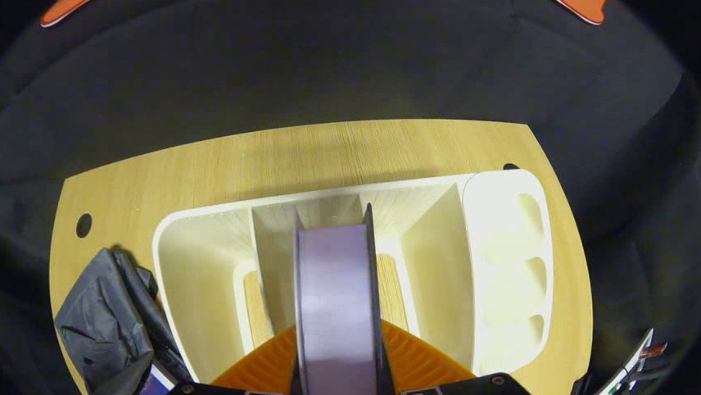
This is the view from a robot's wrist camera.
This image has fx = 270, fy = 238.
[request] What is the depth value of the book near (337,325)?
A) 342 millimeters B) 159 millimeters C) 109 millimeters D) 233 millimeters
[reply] C)
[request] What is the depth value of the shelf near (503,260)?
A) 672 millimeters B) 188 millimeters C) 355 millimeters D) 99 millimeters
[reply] B)
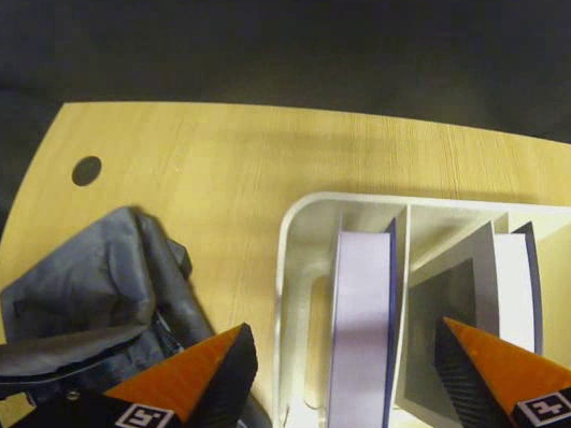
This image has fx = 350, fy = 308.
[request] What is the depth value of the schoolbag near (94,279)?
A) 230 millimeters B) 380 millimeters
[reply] B)
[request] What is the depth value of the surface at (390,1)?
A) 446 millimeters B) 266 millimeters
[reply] B)
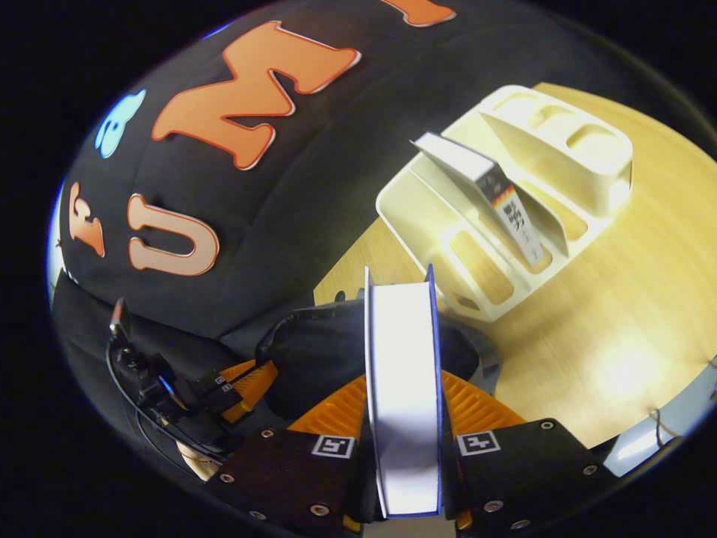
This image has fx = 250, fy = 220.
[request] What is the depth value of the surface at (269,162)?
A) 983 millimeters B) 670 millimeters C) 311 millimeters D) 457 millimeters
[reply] D)
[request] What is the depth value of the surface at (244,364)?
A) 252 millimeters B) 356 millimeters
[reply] B)
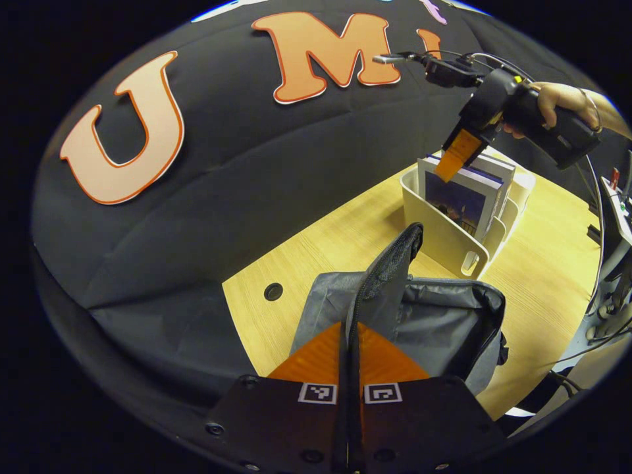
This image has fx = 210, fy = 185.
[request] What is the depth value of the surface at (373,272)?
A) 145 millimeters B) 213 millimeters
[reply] A)
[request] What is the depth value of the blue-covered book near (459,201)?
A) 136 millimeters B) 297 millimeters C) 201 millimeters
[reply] B)
